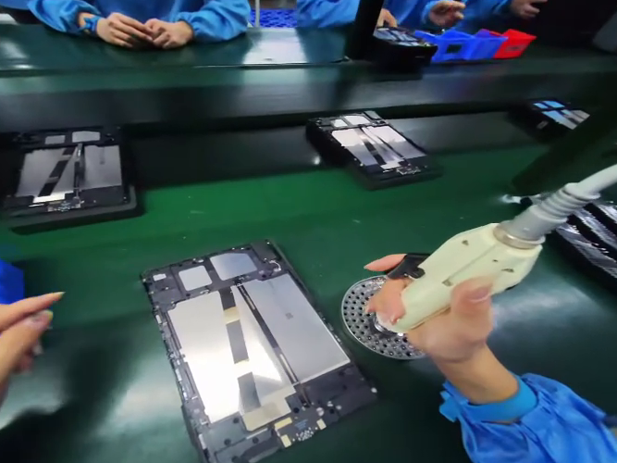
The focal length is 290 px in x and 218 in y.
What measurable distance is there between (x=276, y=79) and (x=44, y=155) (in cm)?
67.1

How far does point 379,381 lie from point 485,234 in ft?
0.742

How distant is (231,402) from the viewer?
22.6cm

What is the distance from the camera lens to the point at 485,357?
0.207 m

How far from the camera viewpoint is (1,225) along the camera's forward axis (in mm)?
337

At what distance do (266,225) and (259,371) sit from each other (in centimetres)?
23.3

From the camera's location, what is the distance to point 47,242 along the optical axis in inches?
13.07

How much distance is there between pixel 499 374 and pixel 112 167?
0.549 meters

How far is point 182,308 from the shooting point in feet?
0.917

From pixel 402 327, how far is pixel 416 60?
0.960 meters

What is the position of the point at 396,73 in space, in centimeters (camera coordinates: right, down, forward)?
(23.7, -56.9, 87.1)

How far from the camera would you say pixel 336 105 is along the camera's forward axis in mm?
911

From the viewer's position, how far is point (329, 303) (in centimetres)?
31.2

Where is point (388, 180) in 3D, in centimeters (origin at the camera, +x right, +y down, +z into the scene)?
(12.5, -10.7, 48.9)

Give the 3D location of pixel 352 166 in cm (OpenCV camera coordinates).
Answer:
(7.2, -14.4, 51.7)

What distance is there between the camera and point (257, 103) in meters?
0.905

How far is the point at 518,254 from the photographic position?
0.148 m

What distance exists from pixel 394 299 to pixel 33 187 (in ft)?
1.615
